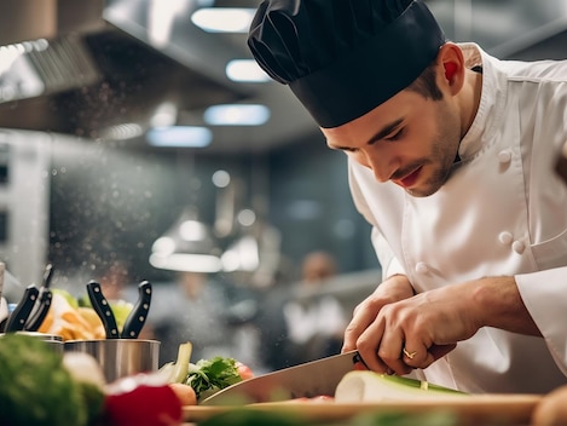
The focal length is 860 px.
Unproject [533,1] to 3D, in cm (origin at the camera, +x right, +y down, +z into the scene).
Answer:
(93, -79, 317)

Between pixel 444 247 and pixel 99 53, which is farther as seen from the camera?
pixel 99 53

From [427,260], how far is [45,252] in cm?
158

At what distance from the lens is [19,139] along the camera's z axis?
312 cm

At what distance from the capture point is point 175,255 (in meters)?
5.29

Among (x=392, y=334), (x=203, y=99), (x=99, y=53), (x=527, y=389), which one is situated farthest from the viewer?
(x=203, y=99)

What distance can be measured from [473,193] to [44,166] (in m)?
1.90

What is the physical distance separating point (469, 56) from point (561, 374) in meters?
0.65

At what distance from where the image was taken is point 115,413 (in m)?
0.85

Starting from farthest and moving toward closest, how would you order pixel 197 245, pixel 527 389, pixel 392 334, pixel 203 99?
1. pixel 197 245
2. pixel 203 99
3. pixel 527 389
4. pixel 392 334

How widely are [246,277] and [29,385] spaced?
5.26 m

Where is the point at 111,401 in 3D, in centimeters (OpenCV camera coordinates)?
(-17, 19, 85)

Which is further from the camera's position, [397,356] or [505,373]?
[505,373]

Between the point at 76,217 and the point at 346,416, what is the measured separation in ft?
6.97

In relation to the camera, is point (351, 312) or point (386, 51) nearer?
point (386, 51)

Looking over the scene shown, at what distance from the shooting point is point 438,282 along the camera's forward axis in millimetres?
1719

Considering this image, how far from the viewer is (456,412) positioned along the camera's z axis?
81 cm

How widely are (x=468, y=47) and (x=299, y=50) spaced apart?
0.43m

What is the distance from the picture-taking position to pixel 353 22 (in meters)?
1.47

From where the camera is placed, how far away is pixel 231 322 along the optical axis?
15.5 feet

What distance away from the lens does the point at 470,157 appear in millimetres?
1640

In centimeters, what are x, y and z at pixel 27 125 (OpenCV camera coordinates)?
(-91, -31, 308)

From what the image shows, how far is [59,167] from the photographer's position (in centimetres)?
287
